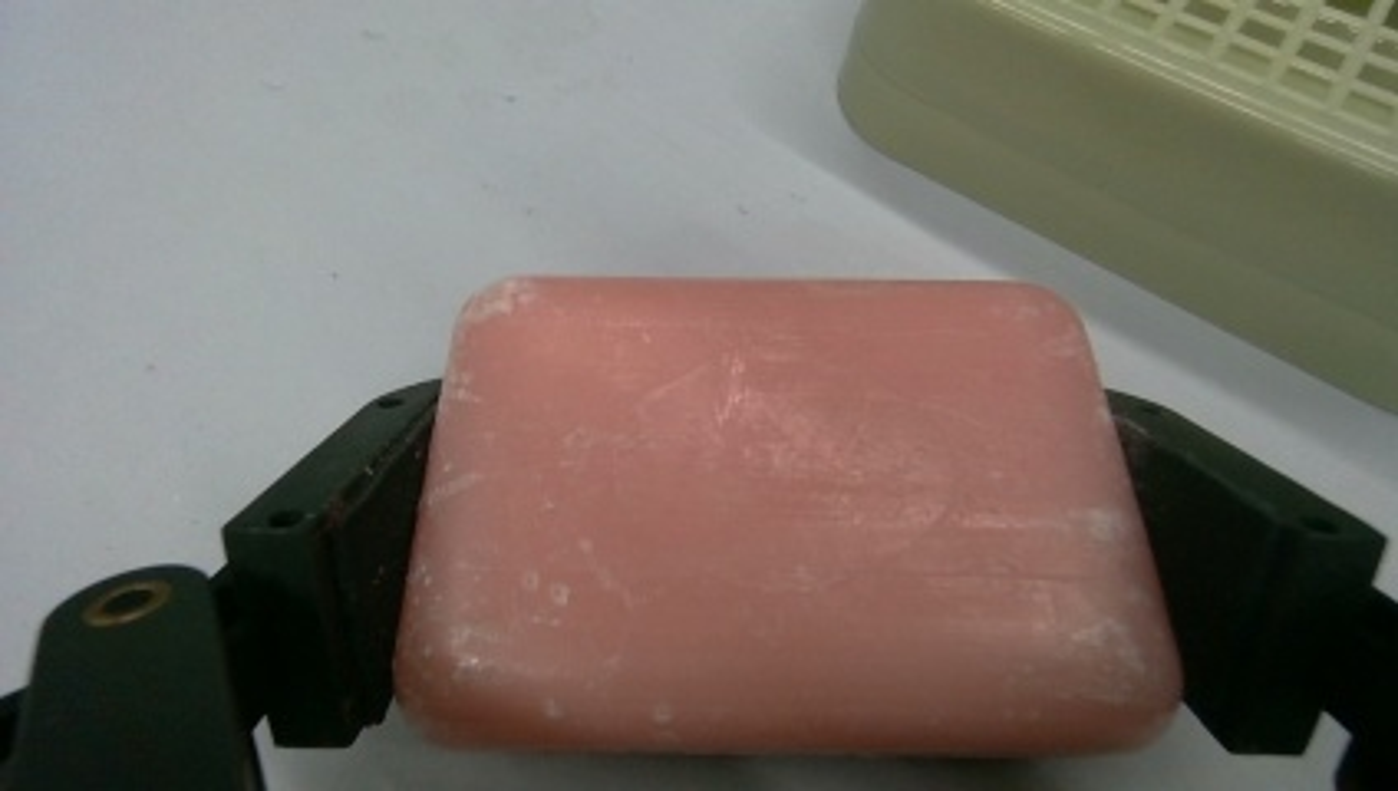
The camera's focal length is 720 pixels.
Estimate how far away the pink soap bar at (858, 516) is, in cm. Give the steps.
Real span ~ 7.2 cm
Opposite edges: (425, 512), (1140, 520)
Span in the image = sqrt((1140 - 425)**2 + (520 - 512)**2) = 715 px
Depth = focal length * real span / span in the image = 720 * 7.2 / 715 = 7.3 cm
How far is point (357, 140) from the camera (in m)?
0.137
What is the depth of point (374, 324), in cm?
11.8
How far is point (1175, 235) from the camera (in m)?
0.110
